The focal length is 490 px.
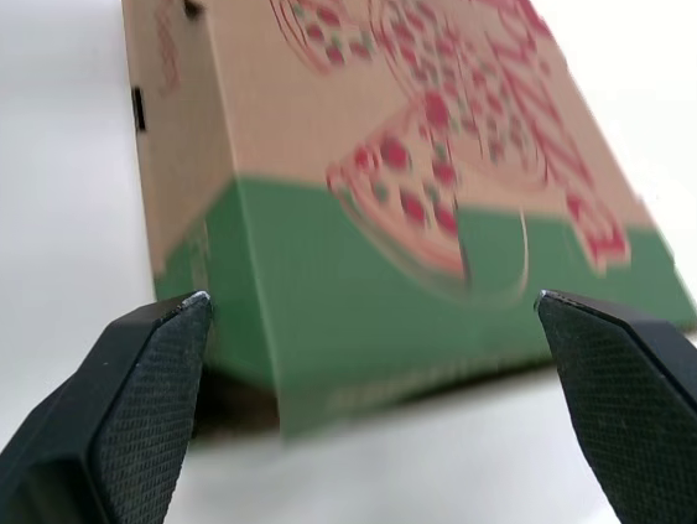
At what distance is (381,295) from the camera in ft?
0.369

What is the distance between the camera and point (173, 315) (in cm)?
8.2

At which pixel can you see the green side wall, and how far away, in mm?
(438,321), 120 mm

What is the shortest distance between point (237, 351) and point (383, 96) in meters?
0.094

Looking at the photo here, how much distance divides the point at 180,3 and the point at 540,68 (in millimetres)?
183

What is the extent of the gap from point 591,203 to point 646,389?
0.502 ft

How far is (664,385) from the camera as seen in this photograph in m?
0.065

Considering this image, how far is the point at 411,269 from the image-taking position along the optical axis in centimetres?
12.3

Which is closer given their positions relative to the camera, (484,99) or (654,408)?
(654,408)

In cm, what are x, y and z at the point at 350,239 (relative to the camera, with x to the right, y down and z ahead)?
(0.1, -0.5, 11.5)

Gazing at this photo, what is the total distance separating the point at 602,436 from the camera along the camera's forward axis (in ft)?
0.263

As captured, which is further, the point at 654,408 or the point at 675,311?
the point at 675,311

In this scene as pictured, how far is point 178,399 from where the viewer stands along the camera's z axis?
0.271 feet

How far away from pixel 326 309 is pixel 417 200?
51mm

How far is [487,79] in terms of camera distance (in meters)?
0.201

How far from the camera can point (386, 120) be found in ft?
0.480

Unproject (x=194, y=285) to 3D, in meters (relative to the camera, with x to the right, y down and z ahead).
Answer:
(-0.037, 0.006, 0.117)

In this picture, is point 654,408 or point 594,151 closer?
point 654,408
